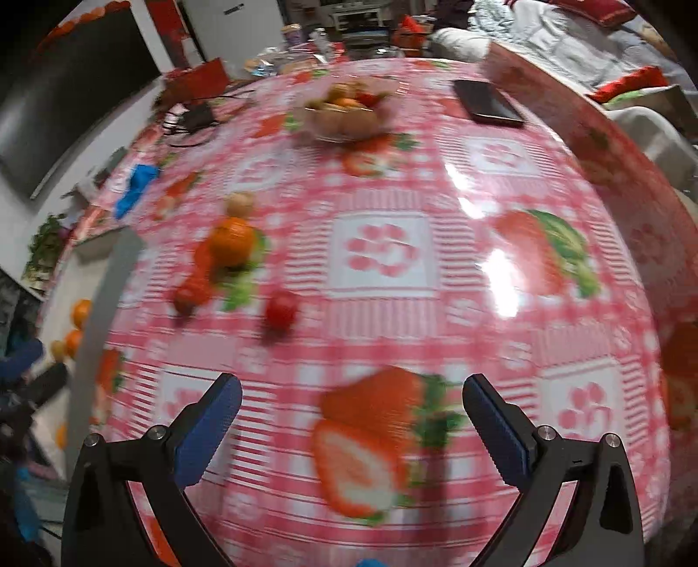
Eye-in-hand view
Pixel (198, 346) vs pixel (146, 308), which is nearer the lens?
pixel (198, 346)
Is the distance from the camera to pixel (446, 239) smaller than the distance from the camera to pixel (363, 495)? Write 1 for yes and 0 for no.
0
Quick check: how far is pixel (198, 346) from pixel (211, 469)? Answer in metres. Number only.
0.085
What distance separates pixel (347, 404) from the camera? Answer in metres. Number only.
0.136
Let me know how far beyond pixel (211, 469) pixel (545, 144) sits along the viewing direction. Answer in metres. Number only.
0.091
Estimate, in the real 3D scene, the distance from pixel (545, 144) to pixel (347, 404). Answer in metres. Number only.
0.339
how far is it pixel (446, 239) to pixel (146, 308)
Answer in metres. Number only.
0.257
